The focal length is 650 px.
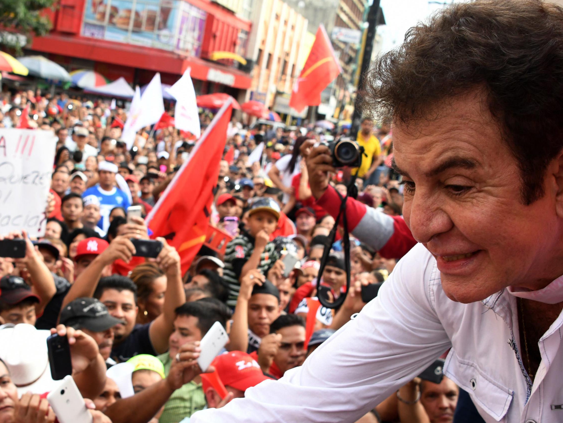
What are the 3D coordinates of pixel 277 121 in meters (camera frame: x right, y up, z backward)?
(-0.23, 5.61, -40.96)

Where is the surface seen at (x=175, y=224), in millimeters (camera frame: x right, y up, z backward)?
(-981, -117, -6002)

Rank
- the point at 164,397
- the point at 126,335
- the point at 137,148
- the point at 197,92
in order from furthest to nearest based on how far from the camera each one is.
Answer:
1. the point at 197,92
2. the point at 137,148
3. the point at 126,335
4. the point at 164,397

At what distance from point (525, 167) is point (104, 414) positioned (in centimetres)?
252

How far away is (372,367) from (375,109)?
2.16 ft

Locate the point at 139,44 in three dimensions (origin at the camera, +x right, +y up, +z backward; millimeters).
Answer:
(-8752, 10308, -40261)

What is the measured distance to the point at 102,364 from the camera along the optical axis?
10.7 ft

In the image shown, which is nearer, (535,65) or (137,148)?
(535,65)

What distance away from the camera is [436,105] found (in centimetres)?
130

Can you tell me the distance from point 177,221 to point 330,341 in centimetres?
443

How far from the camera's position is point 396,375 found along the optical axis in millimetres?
1739

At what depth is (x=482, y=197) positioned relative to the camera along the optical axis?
1.26 m

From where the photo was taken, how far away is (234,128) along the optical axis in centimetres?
2314

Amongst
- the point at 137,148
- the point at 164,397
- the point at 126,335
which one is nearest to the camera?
the point at 164,397

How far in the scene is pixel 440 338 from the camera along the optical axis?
1734mm

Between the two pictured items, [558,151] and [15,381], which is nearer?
[558,151]

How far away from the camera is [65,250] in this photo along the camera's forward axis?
6219 millimetres

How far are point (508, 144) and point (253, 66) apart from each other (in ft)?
166

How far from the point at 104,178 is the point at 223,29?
3887 cm

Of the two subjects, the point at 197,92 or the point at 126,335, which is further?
the point at 197,92

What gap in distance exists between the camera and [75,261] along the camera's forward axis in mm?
5778

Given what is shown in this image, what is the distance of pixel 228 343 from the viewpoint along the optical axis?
450 centimetres

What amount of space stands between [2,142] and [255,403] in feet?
12.0
